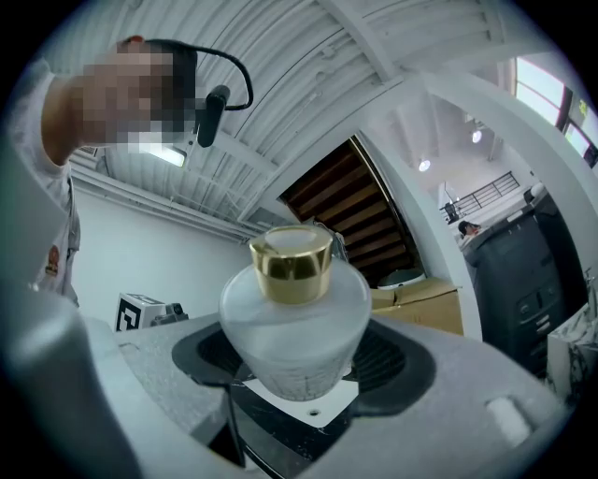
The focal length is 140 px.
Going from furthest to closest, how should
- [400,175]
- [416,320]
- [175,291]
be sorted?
[175,291]
[400,175]
[416,320]

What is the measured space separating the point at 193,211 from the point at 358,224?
2.637 metres

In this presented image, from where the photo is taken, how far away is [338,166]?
5.385ft

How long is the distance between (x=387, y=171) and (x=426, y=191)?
2.517 ft

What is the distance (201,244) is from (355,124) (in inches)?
112.04

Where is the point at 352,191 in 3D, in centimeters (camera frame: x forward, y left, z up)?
(184.4, -73.6, 66.9)

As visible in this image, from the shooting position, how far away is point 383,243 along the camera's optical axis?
6.792 ft

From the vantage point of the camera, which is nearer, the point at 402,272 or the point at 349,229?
the point at 402,272

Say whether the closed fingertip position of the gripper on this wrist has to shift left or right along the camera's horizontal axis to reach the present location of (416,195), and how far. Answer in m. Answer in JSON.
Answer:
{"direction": "right", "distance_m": 0.724}

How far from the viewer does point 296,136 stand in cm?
146.1

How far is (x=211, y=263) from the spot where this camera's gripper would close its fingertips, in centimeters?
262.1

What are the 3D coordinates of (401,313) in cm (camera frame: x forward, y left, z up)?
(43.8, -39.1, -28.7)

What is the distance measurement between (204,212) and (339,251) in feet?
8.402

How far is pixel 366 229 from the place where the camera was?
209.6 centimetres

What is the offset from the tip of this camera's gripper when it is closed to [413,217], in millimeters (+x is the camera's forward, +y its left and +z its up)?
(1000, -1070, 257)

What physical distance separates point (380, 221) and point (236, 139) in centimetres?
223.9

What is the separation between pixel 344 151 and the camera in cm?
156.9

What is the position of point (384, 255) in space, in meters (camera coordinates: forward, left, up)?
(2.229, -1.468, -0.288)

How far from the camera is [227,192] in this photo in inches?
81.16

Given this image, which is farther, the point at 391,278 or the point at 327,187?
the point at 327,187

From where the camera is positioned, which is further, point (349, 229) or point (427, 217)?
point (349, 229)

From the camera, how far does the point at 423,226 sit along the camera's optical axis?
0.803 meters

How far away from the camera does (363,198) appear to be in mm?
1774

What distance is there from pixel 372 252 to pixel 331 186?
1.386m

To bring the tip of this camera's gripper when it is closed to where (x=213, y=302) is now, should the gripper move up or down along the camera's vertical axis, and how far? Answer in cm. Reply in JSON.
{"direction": "down", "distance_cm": 95.5}

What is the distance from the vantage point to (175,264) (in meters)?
1.767

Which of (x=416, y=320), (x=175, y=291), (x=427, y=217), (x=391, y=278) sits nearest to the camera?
(x=416, y=320)
